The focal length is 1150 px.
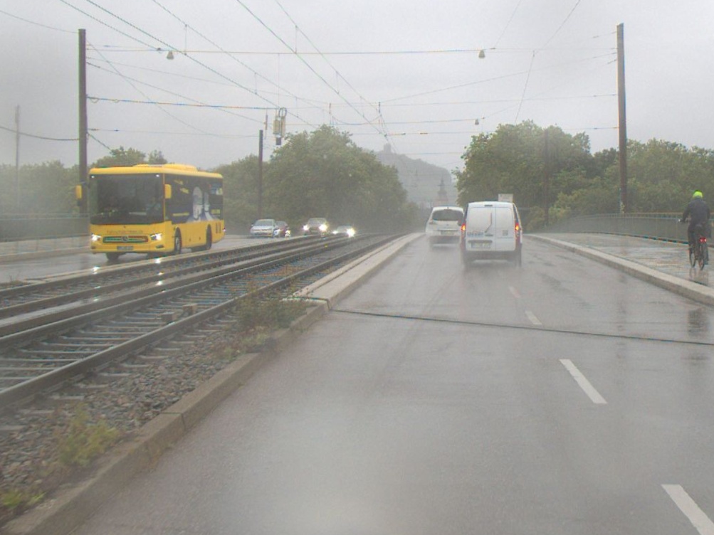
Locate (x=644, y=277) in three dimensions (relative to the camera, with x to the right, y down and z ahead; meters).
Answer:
(6.88, 0.25, 27.05)

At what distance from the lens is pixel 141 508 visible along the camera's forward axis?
6.38 metres

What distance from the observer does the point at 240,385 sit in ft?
34.5

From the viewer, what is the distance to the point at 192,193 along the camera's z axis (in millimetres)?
43884

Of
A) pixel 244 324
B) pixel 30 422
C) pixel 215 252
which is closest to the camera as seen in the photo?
pixel 30 422

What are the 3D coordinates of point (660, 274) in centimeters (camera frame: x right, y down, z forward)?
(709, 16, 2632)

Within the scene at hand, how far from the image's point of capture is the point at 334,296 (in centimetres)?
1994

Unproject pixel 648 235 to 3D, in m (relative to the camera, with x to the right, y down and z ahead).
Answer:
(13.94, -1.44, 53.91)

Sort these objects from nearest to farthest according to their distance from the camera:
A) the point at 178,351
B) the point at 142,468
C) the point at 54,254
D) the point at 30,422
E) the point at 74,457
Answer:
the point at 74,457 < the point at 142,468 < the point at 30,422 < the point at 178,351 < the point at 54,254

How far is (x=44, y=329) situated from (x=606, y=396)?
8.28m

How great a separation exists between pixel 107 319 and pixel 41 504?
11.2 m

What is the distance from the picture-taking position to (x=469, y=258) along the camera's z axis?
30580mm

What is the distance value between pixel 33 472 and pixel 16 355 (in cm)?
644

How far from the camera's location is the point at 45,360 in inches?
518

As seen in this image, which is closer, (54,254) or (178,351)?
(178,351)

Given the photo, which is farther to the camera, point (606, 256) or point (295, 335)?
point (606, 256)

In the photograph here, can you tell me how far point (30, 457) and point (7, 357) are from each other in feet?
19.1

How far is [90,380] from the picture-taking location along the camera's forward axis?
11.1 meters

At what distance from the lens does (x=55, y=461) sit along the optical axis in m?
7.18

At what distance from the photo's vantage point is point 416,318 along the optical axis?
17801 millimetres

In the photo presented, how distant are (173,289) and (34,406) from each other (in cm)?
1331

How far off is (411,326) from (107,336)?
13.5 feet
